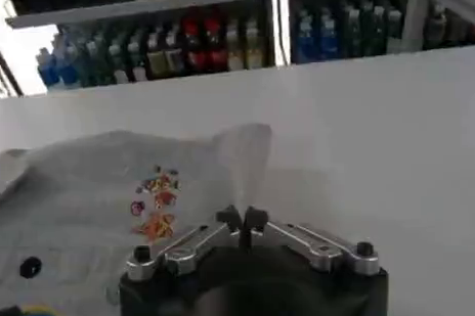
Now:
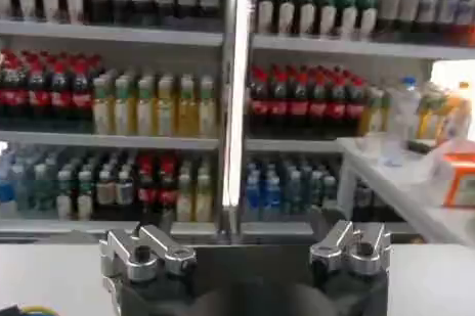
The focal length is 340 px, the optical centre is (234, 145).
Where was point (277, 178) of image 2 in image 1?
[333, 21]
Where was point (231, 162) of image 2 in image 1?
[279, 9]
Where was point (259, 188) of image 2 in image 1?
[313, 36]
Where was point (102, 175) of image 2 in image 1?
[150, 44]
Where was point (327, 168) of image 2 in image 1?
[391, 2]
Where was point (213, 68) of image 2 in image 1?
out of view
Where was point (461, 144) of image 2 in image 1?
out of view
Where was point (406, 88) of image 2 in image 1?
out of view
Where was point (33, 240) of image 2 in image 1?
hidden
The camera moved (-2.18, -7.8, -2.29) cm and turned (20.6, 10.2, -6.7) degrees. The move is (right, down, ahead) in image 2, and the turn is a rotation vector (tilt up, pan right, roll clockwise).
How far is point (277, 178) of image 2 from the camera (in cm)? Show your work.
Same point in image 1: (333, 21)
Lens distortion: small
With the camera's turn undone = (333, 21) rotated by (-20.6, -10.2, 6.7) degrees = (272, 158)
Parallax in y = 158 - 178 = -20 px
Pixels from centre = 158 - 145 = 13 px
Depth = (focal length × move down - pixels from centre × move ahead) / parallax = (340 × (-7.8) - 13 × (-2.29)) / (-20) = (-2652 - (-29.77)) / (-20) = -2622.23 / (-20) = 131.1 cm
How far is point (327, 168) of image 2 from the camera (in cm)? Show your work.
Same point in image 1: (391, 2)
Lens distortion: small
With the camera's turn undone = (391, 2) rotated by (-20.6, -10.2, 6.7) degrees = (321, 149)
Parallax in y = 149 - 168 = -19 px
Pixels from centre = 149 - 145 = 4 px
Depth = (focal length × move down - pixels from centre × move ahead) / parallax = (340 × (-7.8) - 4 × (-2.29)) / (-19) = (-2652 - (-9.16)) / (-19) = -2642.84 / (-19) = 139.1 cm
